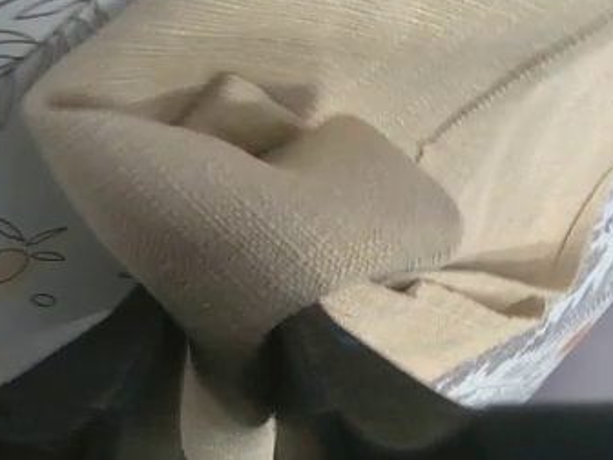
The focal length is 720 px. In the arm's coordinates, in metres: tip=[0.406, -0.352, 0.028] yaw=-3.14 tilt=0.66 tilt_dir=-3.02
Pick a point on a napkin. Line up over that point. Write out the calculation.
Napkin: at (462, 39)
Where the gripper would land: (205, 260)
Gap right in the picture: about 0.067 m
Gap up in the picture: about 0.031 m
Picture right, in the arm's axes = (cos(yaw), sin(yaw)) = (cos(-3.14), sin(-3.14)) = (-1.000, -0.002)
Picture up, in the arm's axes = (-sin(yaw), cos(yaw)) = (0.002, -1.000)
Move = gap right * picture right + gap up * picture up = 0.067 * (-1.000, -0.002) + 0.031 * (0.002, -1.000) = (-0.067, -0.031) m
New position = tip + move = (0.406, -0.352) + (-0.067, -0.031) = (0.339, -0.383) m
Distance to move = sqrt((-0.067)^2 + (-0.031)^2) = 0.074 m
Lined up before moving (within 0.02 m)? 0.074 >= 0.02, so no
